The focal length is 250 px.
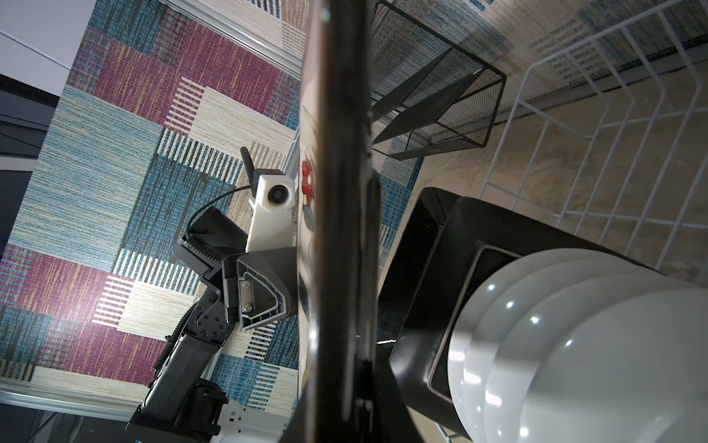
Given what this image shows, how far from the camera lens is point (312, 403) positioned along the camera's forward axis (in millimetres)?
61

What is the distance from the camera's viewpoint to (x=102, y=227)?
2.135ft

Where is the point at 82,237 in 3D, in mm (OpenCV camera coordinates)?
(-694, 47, 642)

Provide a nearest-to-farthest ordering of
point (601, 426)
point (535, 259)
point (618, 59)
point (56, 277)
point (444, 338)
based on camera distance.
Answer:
point (601, 426), point (535, 259), point (444, 338), point (618, 59), point (56, 277)

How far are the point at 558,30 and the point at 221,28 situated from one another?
742mm

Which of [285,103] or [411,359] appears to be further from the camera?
[285,103]

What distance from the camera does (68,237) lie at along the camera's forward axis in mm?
633

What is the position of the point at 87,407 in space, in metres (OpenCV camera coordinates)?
(-0.702, 0.473, 0.663)

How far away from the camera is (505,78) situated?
428 millimetres

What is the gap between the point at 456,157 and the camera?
0.632 metres

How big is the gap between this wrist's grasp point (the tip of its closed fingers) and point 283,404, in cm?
94.2

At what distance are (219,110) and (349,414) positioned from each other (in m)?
0.802

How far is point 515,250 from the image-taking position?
0.217 m

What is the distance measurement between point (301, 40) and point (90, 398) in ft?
3.455

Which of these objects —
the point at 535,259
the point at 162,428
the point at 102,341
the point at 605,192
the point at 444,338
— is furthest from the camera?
the point at 102,341

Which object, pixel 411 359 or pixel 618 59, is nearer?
pixel 411 359

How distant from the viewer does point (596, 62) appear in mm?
364

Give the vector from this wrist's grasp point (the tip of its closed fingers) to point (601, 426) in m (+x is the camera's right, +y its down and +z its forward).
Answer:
(0.138, 0.055, 0.040)

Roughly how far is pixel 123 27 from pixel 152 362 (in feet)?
2.757

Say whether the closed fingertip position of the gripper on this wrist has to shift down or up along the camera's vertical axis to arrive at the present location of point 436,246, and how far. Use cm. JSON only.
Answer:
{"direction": "up", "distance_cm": 2.5}

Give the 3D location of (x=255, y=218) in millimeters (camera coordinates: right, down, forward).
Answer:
(-96, 0, 251)

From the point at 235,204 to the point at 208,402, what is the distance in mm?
461

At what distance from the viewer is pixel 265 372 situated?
80.8 cm

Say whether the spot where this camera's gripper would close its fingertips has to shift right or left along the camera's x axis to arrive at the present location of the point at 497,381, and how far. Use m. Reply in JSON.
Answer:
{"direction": "right", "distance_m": 0.107}

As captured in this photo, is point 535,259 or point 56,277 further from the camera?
point 56,277

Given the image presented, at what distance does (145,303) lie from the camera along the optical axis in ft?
2.281

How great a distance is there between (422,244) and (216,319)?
0.898ft
